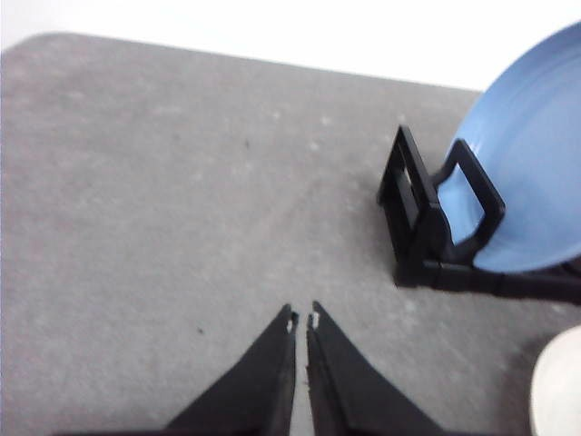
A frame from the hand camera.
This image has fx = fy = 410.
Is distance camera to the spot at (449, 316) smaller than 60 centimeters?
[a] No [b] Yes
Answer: b
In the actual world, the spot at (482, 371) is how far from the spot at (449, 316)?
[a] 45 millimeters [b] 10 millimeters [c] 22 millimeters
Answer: a
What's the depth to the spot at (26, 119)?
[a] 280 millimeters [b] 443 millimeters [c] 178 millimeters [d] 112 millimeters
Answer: b
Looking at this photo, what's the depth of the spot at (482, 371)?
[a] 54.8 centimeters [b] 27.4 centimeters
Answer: b
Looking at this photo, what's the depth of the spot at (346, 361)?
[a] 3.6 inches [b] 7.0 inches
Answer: a
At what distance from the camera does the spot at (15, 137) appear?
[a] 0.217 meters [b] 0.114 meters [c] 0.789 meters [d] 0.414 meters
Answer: d
